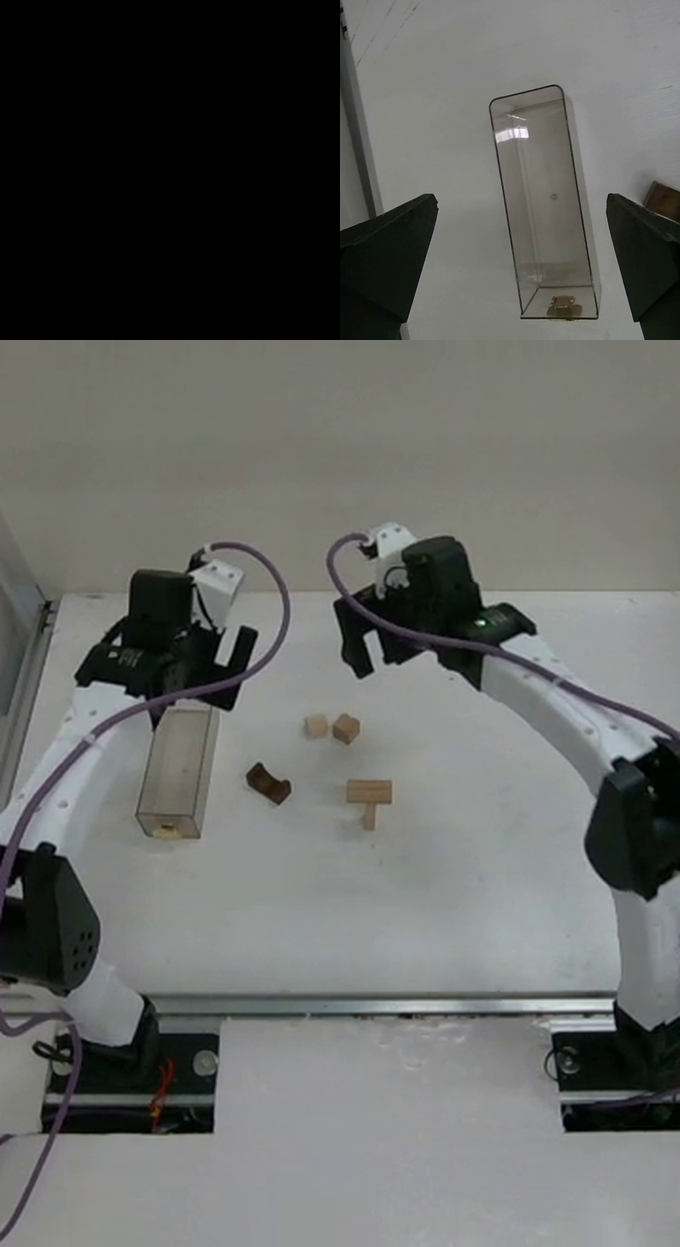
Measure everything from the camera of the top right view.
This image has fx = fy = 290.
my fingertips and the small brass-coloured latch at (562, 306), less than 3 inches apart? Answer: no
